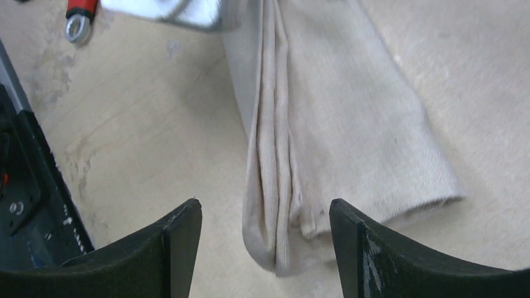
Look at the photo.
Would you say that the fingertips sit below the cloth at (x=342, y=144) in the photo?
yes
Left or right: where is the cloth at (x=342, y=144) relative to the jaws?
right
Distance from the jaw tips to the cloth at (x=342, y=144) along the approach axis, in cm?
about 5.1 cm
